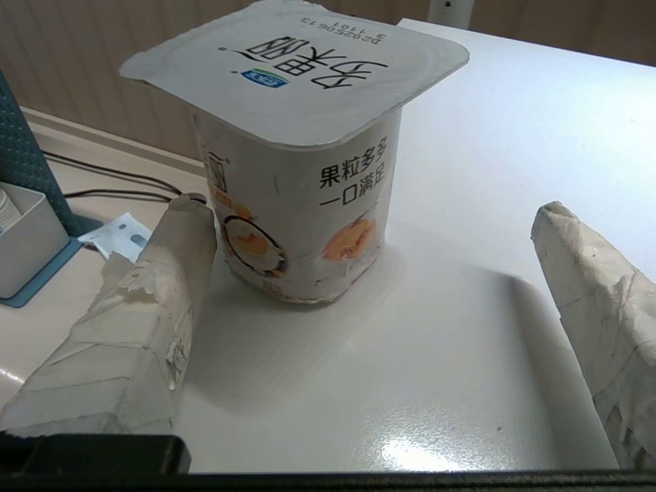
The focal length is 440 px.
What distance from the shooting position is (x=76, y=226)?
768 millimetres

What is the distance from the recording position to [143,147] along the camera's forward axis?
0.94m

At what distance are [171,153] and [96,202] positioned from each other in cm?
17.7

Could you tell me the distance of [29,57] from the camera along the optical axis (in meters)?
0.91

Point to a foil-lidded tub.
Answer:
[296,157]

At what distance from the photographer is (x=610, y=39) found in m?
0.50

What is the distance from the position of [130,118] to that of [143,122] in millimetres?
34

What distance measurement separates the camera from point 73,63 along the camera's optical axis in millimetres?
870

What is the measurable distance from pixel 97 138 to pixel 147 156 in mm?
142

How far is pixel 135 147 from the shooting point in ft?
3.10

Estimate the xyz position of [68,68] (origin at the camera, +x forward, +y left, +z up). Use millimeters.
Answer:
(888, 517, 354)

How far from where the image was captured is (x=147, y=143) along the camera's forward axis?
940 millimetres

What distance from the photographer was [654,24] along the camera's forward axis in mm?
472

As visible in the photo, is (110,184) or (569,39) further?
(110,184)

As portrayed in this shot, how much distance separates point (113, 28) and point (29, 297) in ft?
1.55

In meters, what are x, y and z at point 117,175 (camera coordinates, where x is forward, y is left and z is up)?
(0.907, 0.429, 0.142)

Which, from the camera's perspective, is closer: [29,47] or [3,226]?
[3,226]
